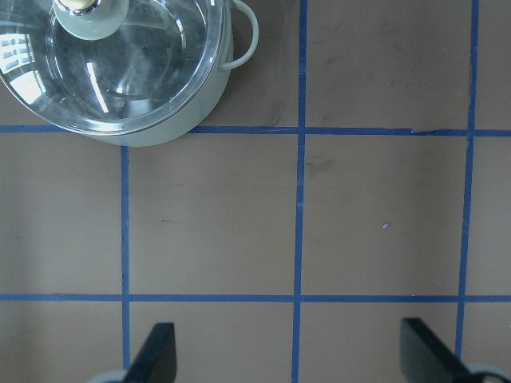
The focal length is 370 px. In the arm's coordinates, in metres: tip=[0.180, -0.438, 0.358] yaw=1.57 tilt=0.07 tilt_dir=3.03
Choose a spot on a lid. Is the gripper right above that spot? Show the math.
Lid: pixel (105, 81)
Spot straight below the gripper: (265, 227)
Error right in the picture ≈ -0.183 m
Error up in the picture ≈ 0.182 m
Picture right, in the arm's axes = (cos(yaw), sin(yaw)) = (cos(1.57), sin(1.57)) = (0.001, 1.000)
Picture up, in the arm's axes = (-sin(yaw), cos(yaw)) = (-1.000, 0.001)
Move = error right × picture right + error up × picture up = -0.183 × (0.001, 1.000) + 0.182 × (-1.000, 0.001) = (-0.182, -0.183) m
Target = tip + move = (0.180, -0.438) + (-0.182, -0.183) = (-0.002, -0.621) m
Length of the move = √((-0.182)² + (-0.183)²) = 0.258 m
Lined up (within 0.02 m)? 0.258 ≥ 0.02, so no
